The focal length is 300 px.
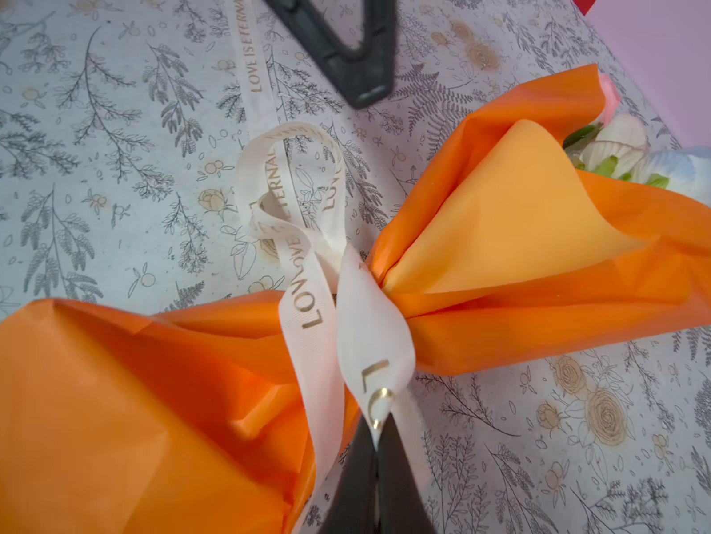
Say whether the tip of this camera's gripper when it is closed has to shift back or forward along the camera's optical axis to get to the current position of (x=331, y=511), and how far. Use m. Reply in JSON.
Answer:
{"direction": "back", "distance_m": 0.033}

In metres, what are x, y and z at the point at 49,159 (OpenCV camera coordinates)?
(-0.206, -0.069, 0.217)

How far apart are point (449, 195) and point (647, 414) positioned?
0.818ft

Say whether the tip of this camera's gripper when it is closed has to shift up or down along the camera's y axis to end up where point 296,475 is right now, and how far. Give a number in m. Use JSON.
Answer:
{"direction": "down", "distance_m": 0.038}

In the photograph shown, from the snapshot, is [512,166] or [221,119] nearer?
[512,166]

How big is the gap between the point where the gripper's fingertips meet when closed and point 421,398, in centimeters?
12.8

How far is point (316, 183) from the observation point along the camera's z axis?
248 millimetres

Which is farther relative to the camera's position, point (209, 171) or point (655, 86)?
point (655, 86)

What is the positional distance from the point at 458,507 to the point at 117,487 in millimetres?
186

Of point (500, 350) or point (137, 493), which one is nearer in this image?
point (137, 493)

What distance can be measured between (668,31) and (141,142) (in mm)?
640

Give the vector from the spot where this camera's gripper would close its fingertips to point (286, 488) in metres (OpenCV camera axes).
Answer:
(-0.035, 0.042, 0.039)

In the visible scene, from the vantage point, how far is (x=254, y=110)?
25.7 cm

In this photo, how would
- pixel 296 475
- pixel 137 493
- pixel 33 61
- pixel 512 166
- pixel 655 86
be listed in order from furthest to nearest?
pixel 655 86 → pixel 33 61 → pixel 512 166 → pixel 296 475 → pixel 137 493

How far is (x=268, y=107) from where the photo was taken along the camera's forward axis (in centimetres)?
25.9

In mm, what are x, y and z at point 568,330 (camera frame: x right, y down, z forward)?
(116, 32, 156)

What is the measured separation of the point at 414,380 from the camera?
213 millimetres

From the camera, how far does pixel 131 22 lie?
264mm

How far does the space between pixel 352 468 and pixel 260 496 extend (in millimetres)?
81

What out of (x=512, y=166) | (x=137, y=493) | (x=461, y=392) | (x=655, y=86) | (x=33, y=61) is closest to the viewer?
(x=137, y=493)

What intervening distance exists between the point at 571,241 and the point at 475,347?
0.223 feet

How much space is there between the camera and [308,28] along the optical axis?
0.270ft

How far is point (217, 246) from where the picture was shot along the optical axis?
21.8cm

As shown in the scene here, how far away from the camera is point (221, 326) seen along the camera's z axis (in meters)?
0.137

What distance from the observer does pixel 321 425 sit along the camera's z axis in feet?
0.392

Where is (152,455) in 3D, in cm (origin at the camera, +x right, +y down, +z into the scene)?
(-7.3, 6.4, 11.5)
